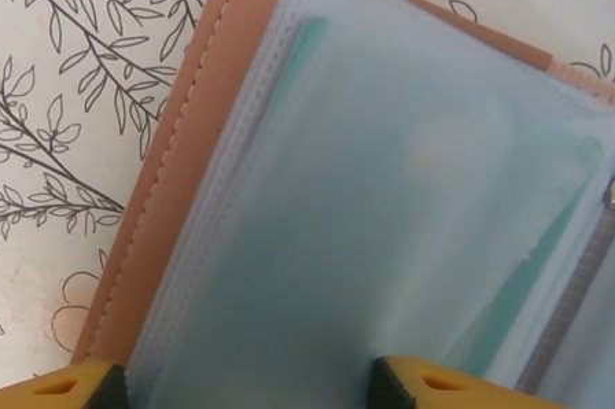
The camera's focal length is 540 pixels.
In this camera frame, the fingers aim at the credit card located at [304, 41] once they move up.
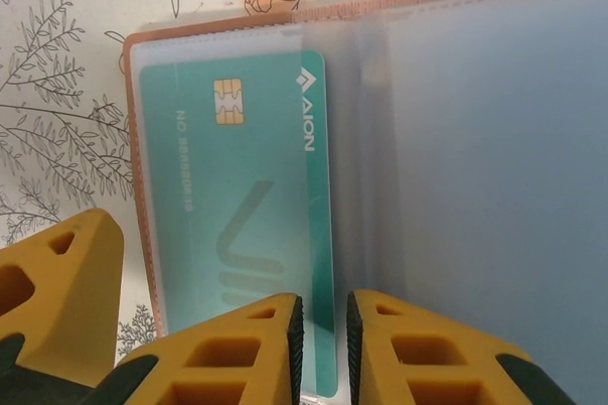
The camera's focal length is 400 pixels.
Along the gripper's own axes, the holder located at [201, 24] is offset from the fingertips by 35 mm left, 58 mm up and 50 mm forward.
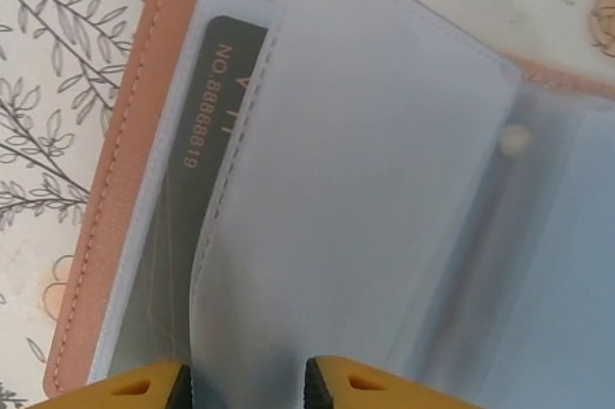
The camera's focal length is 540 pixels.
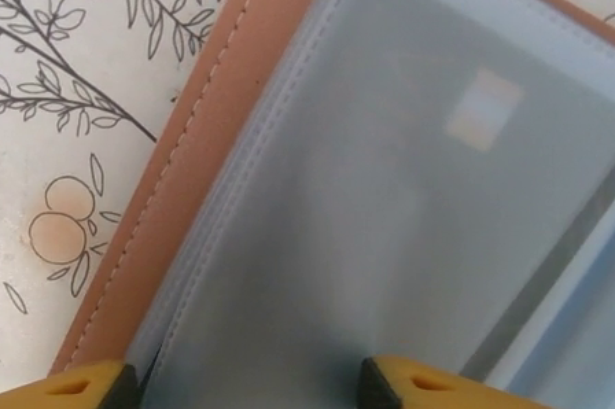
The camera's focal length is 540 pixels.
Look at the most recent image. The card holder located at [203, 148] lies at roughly 89 mm from the camera.
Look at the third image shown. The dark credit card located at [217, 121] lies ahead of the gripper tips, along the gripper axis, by 35 mm.
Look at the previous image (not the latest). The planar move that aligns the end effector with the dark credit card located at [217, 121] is 6 mm left and 36 mm up.
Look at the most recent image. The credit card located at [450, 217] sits 44 mm from the gripper's fingertips.
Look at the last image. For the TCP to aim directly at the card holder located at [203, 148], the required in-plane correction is 7 mm left and 38 mm up.
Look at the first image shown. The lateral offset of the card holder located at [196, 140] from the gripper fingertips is 9 mm left.
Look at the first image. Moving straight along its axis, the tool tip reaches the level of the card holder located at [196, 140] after 23 mm.
